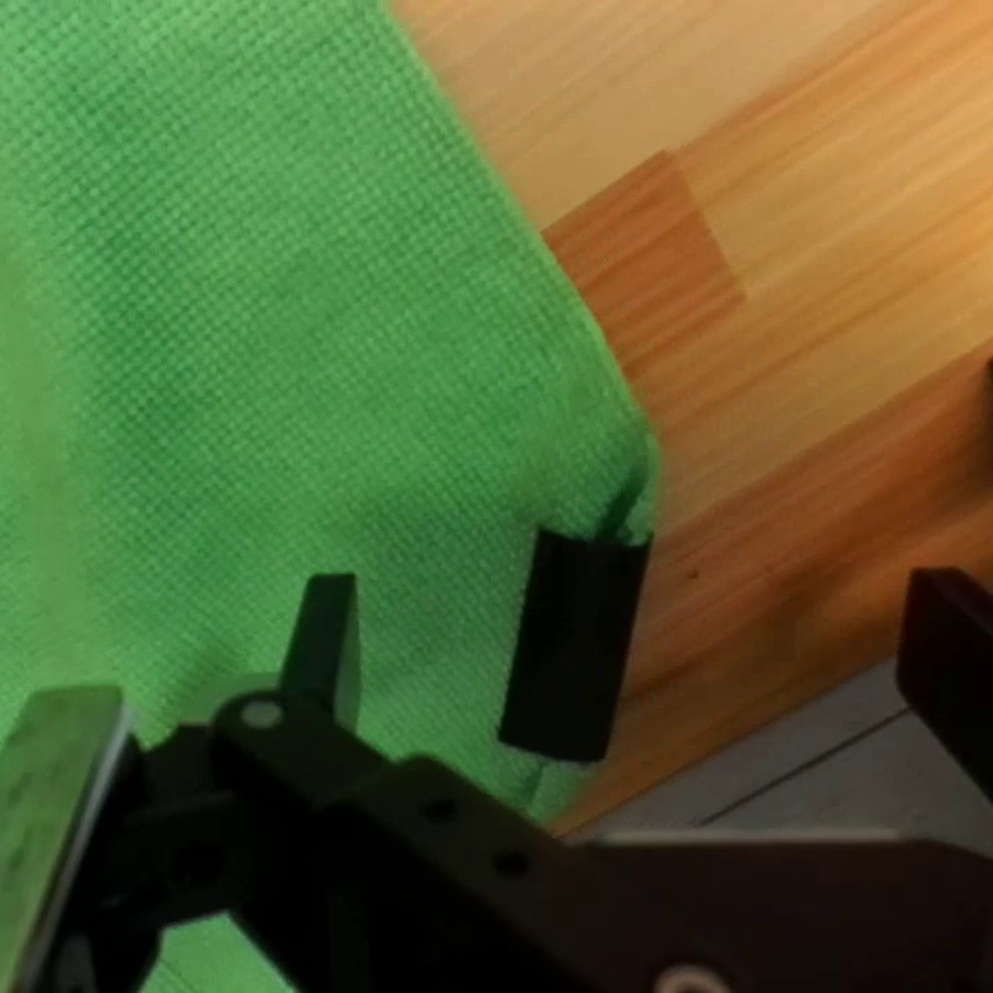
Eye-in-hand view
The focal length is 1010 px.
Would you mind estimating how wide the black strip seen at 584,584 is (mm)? Roughly 21 millimeters.
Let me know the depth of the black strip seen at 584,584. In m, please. Looks like 0.186 meters.
